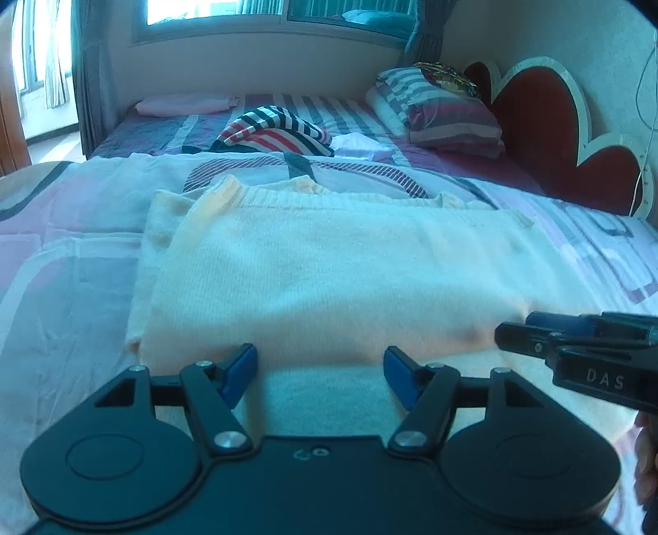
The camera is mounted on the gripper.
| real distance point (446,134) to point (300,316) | 123.4 centimetres |
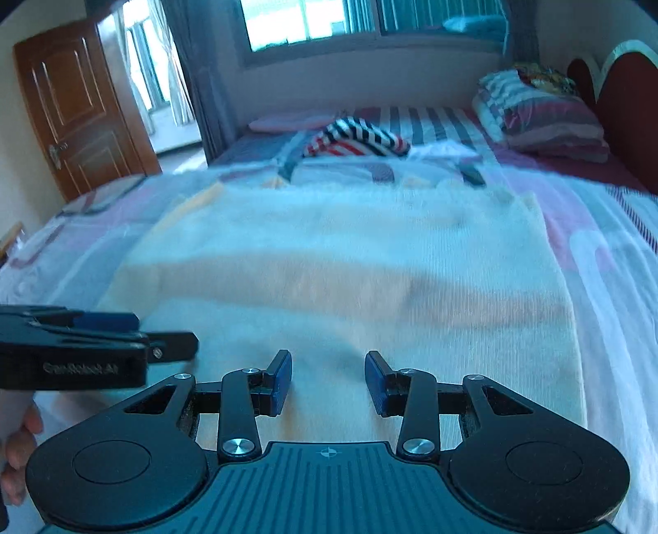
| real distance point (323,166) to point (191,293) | 22.5 centimetres |
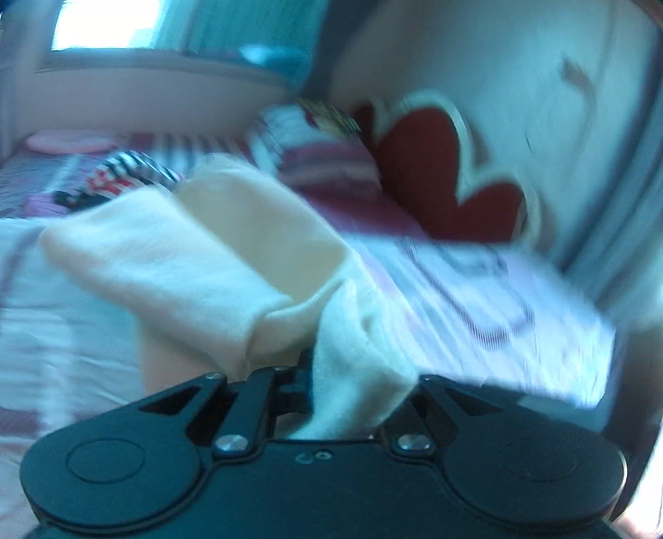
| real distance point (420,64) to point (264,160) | 104.0 centimetres |
